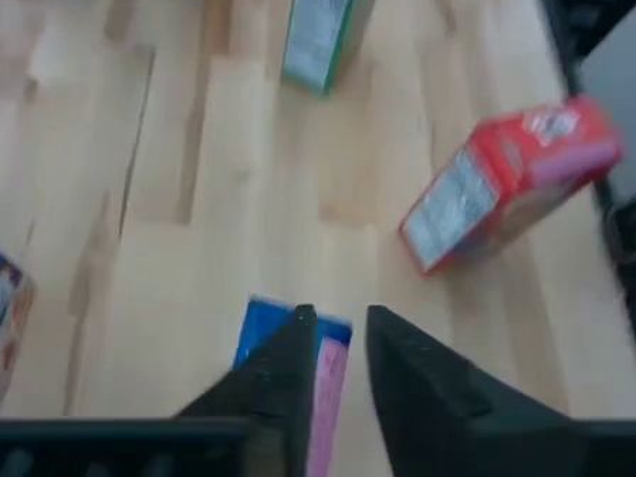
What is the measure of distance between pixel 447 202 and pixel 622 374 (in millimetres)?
186

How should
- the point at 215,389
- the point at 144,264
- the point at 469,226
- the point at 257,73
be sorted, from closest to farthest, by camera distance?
the point at 215,389, the point at 469,226, the point at 144,264, the point at 257,73

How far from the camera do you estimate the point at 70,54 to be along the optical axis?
1.128 ft

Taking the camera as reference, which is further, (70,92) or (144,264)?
(70,92)

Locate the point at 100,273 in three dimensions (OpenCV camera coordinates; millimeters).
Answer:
(-137, 22, 282)

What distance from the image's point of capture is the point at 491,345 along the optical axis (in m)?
0.314

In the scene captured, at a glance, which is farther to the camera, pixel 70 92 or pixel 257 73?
pixel 257 73

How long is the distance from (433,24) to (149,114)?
0.275m

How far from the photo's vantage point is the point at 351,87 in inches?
15.14

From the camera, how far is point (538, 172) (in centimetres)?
22.1

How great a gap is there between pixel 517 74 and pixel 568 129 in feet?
0.743

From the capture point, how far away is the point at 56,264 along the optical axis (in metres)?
0.279

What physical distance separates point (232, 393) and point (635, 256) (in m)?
0.366

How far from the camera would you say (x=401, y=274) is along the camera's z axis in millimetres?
322

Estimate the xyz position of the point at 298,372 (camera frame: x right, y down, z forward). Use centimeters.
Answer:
(-0.3, 2.1, 7.1)

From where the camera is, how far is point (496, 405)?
62 millimetres

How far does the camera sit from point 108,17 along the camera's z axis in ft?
1.199

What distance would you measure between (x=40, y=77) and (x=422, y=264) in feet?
1.015

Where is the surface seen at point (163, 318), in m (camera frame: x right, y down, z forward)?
(-0.095, 0.049, 0.278)

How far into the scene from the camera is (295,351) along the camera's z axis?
79 millimetres

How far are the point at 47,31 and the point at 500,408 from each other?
1.357 feet

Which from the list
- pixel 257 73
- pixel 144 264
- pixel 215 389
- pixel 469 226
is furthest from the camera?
pixel 257 73

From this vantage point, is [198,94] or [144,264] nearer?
[144,264]
